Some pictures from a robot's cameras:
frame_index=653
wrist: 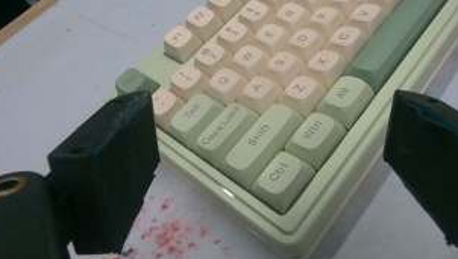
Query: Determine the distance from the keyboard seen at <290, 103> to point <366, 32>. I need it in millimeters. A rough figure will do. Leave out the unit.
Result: 56
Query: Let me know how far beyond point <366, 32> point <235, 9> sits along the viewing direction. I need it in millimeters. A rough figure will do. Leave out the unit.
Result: 42
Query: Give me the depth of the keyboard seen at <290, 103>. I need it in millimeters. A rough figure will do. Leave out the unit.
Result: 149
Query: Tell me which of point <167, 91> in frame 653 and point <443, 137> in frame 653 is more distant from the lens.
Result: point <167, 91> in frame 653
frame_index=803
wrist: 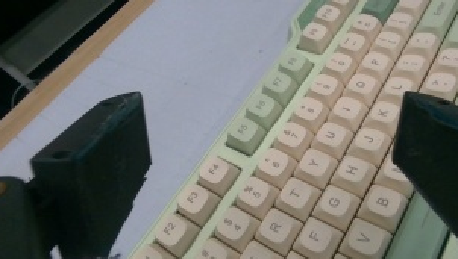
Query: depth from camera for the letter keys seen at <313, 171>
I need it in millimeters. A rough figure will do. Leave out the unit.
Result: 163
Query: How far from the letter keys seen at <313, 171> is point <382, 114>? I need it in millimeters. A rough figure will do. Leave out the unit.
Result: 49
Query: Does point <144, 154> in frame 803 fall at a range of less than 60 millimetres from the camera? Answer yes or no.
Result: No.
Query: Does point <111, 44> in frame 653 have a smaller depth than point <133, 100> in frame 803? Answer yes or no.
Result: No.
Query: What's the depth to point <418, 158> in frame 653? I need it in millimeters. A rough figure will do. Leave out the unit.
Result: 84
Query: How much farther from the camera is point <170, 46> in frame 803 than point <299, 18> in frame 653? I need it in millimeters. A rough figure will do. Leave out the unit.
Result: 167
